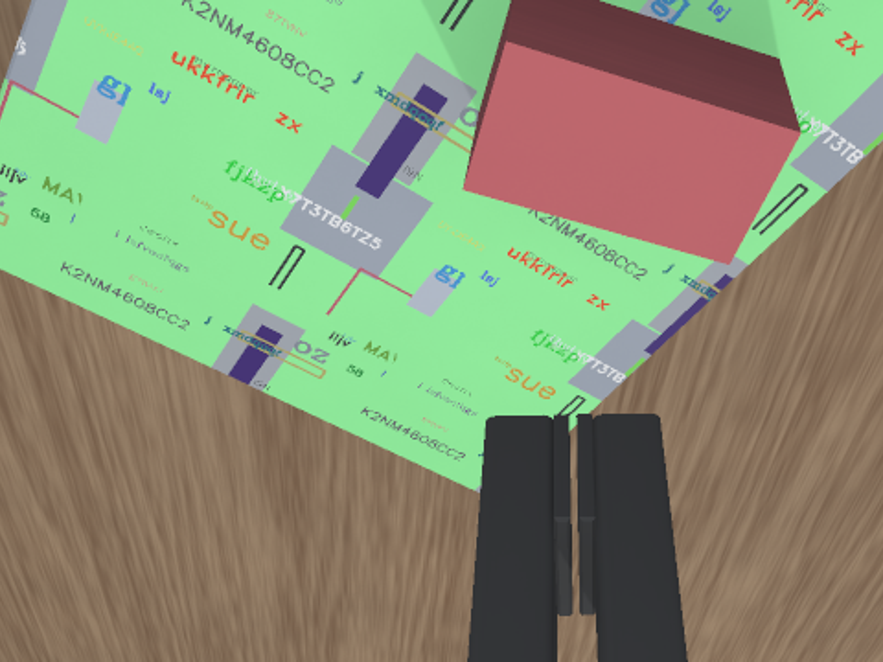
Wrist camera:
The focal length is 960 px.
Sideways distance, fingertips to the block?

right by 1.1 cm

aim check on the book, tolerance 4 cm
Reply YES or NO.

NO

How far to the left or right of where the gripper is pointing is the spot at pixel (46, 195)?

left by 12.7 cm

Is the spot at pixel (858, 22) on the gripper's right or left side?

right

Given the gripper's current pointing direction, how far ahead of the fingertips is the book?

9.3 cm

